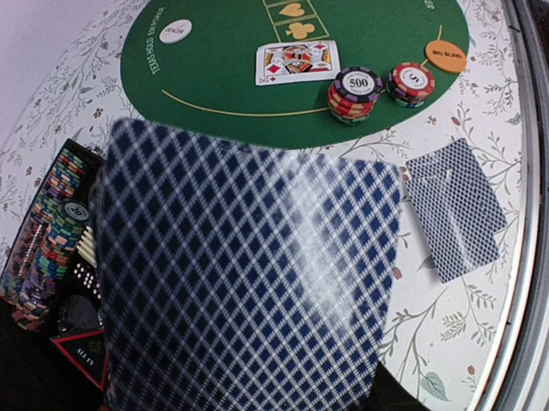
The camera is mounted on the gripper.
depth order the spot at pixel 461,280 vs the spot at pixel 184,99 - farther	the spot at pixel 184,99
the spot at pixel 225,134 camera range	26.3 cm
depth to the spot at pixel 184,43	32.2 cm
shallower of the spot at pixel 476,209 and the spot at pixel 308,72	the spot at pixel 476,209
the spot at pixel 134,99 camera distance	30.5 cm
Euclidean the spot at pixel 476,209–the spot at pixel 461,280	5.8 cm
